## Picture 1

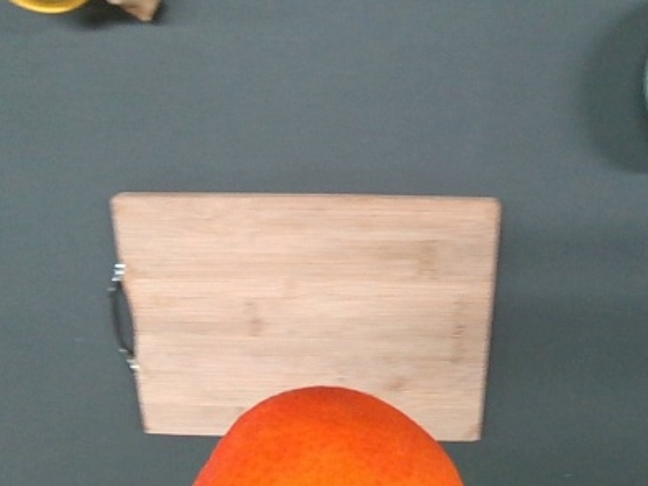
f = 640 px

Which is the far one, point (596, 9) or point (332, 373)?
point (332, 373)

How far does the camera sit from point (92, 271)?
599 mm

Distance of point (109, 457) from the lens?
655 mm

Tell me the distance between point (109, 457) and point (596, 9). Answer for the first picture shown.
614 mm

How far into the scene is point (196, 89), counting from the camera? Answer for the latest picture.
546 mm

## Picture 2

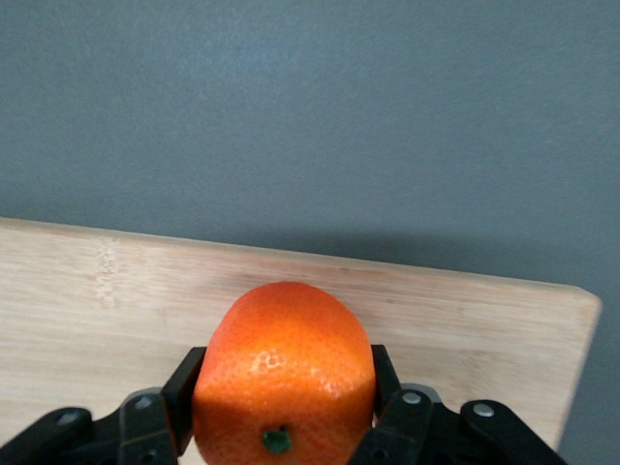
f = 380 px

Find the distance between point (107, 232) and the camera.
180 mm

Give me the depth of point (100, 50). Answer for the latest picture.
168 mm

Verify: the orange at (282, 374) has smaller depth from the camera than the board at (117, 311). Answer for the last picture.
yes

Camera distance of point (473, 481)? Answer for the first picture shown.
626 mm

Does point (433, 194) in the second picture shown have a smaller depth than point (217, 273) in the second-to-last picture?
yes

